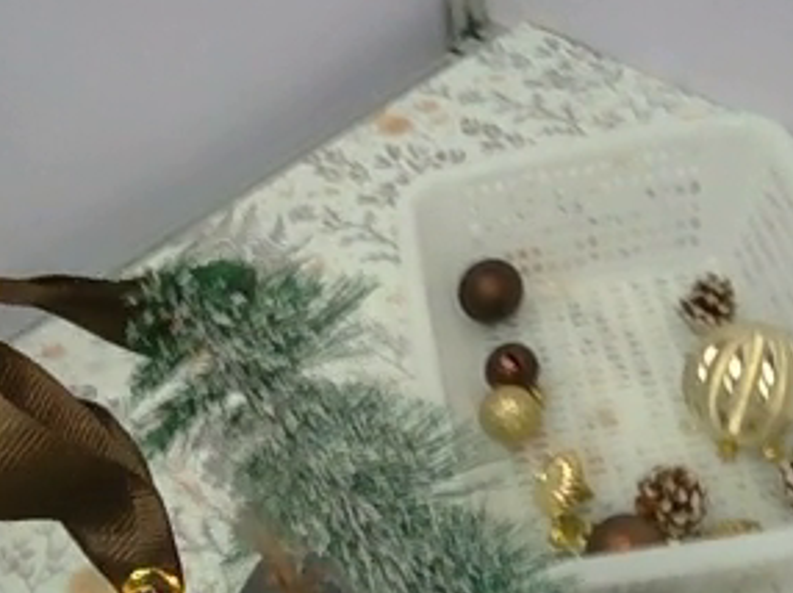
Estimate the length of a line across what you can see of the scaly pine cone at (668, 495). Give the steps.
True size ≈ 4.2 cm
Edges: (643, 477), (703, 521)
Size in pixels = √((703 − 643)² + (521 − 477)²) = 74 px
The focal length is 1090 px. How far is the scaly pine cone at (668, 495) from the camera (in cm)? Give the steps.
Distance from the camera = focal length × true size / size in pixels = 1090 × 4.2 / 74 = 61.9 cm
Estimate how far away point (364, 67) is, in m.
1.071
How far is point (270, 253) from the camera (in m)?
0.909
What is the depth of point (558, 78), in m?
0.982
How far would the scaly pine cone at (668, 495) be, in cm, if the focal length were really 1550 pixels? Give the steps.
Distance from the camera = focal length × true size / size in pixels = 1550 × 4.2 / 74 = 88.0 cm
